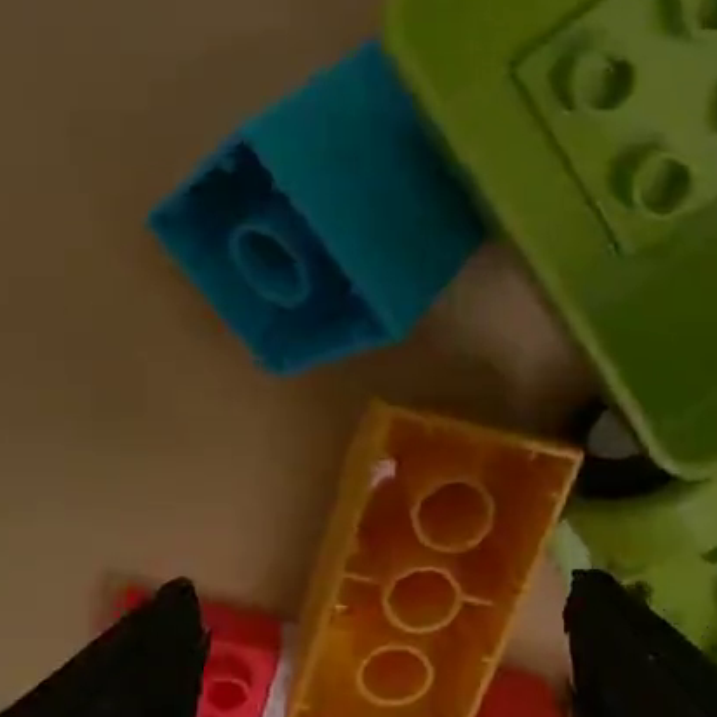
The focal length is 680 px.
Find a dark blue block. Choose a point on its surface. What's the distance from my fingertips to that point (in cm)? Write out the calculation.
Where the fingertips would meet: at (389, 613), depth ~ 9.5 cm
Dark blue block: at (326, 225), depth ~ 8.3 cm
Forward = object depth - fingertip depth = 8.3 - 9.5 = -1.2 cm
Right of the fingertips ~ -0.8 cm
Down from the fingertips ~ -5.2 cm
Straight-line distance = sqrt(forward**2 + right**2 + down**2) = sqrt((-1.2)**2 + (-0.8)**2 + (-5.2)**2) = 5.4 cm
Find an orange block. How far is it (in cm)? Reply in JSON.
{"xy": [449, 507], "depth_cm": 11.0}
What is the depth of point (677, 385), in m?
0.09
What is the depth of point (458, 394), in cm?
12.3
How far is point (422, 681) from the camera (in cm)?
11.7
